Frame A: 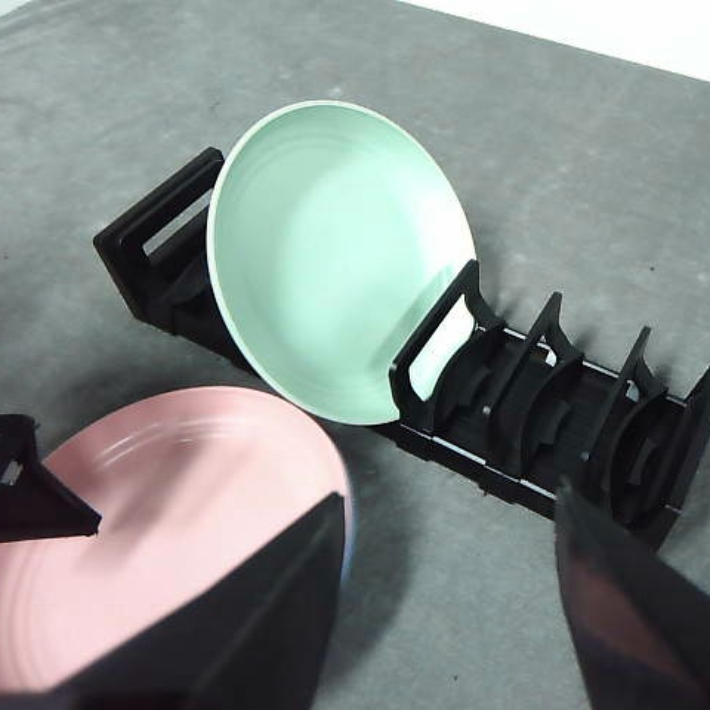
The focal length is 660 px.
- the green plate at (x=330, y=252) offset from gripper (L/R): left 75 mm
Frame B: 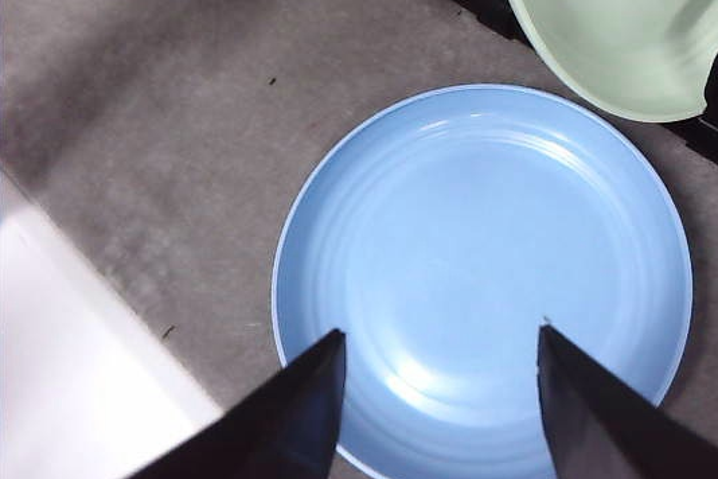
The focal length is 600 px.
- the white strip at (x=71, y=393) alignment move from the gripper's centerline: left 203 mm, then down 148 mm
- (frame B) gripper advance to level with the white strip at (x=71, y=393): 172 mm
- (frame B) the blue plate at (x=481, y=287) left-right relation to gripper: right
